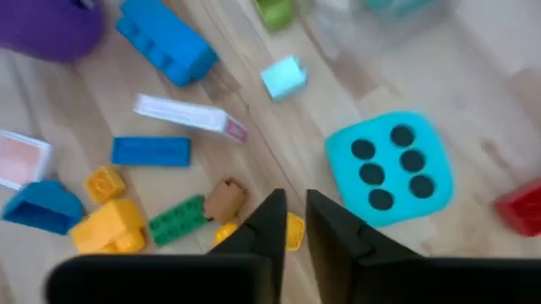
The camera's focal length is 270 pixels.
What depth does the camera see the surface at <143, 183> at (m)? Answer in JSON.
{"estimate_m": 0.324}
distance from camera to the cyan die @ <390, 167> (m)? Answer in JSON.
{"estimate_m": 0.197}
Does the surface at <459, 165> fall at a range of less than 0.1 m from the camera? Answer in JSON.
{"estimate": false}
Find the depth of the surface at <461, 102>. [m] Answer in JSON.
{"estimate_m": 0.265}
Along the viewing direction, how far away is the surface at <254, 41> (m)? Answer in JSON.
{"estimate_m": 0.319}
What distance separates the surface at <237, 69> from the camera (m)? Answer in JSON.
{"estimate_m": 0.318}
